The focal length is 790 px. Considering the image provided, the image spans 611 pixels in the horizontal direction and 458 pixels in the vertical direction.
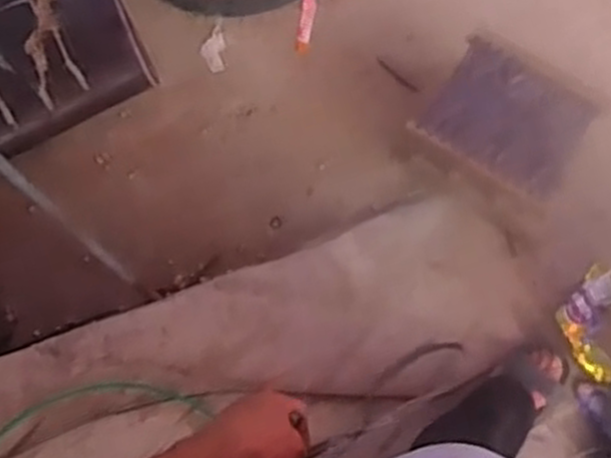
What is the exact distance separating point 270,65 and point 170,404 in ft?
2.226

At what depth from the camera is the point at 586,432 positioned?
1.443 m

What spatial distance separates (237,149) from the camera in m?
1.658

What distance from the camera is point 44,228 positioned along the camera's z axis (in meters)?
1.648

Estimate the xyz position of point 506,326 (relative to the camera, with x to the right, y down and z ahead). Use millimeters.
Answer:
(371, 176, 1440)

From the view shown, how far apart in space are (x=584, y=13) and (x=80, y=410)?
3.793ft

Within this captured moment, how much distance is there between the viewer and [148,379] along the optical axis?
4.998 feet

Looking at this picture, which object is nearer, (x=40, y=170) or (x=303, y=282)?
(x=303, y=282)

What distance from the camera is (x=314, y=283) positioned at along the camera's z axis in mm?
1462

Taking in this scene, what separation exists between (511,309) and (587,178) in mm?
278

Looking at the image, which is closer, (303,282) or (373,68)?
(303,282)

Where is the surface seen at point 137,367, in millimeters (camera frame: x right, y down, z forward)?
(-281, 234, 1532)

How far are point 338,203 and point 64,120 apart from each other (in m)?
0.548

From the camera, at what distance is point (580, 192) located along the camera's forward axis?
1.387 metres

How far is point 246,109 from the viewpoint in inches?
65.61

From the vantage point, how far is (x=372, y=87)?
160.4cm

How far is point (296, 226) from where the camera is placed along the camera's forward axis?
5.272 feet

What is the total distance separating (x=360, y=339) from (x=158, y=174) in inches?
21.33

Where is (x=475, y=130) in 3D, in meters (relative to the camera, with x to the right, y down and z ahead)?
(0.278, -0.161, 1.254)
